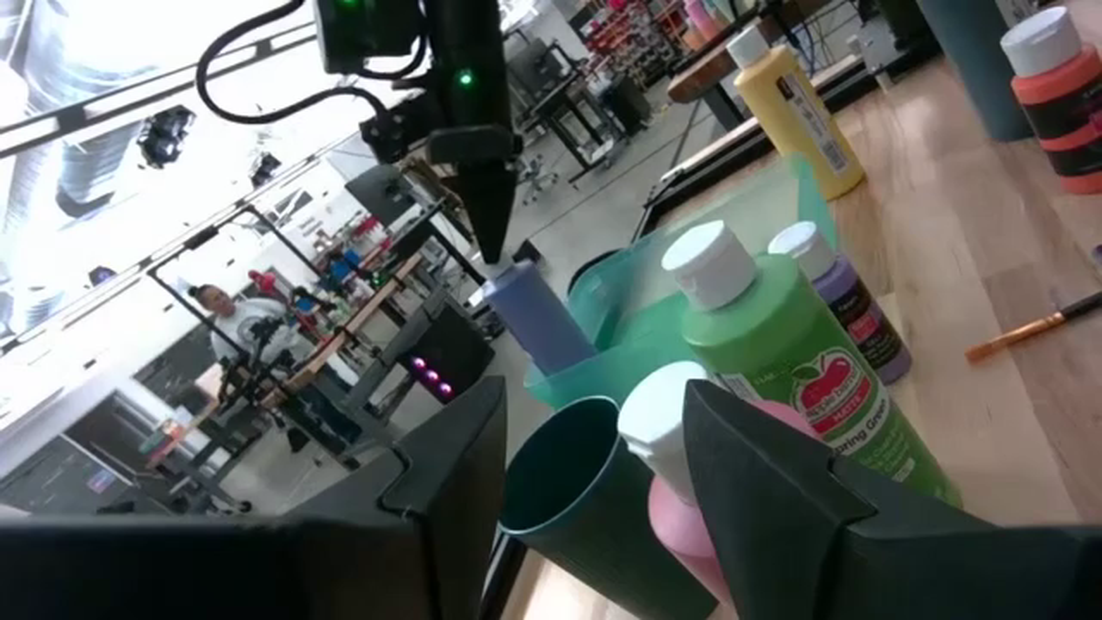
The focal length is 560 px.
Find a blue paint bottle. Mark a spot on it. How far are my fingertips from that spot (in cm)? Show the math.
Where the fingertips would meet: at (606, 413), depth: about 11.0 cm
Blue paint bottle: at (536, 314), depth: about 44.8 cm
Forward = object depth - fingertip depth = 44.8 - 11.0 = 33.8 cm
Right of the fingertips: about -2.5 cm
Down from the fingertips: about -2.0 cm
Distance = sqrt(forward^2 + right^2 + down^2) = sqrt(33.8^2 + (-2.5)^2 + (-2.0)^2) = 34.0 cm
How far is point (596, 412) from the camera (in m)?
0.29
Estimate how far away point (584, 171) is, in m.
4.91
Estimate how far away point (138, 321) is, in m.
3.57
